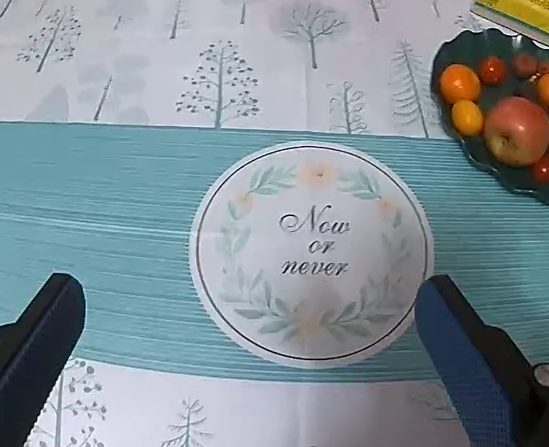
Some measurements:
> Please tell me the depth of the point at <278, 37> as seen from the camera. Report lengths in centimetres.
48.3 cm
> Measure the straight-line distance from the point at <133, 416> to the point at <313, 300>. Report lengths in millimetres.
163 mm
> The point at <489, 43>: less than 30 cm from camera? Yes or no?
no
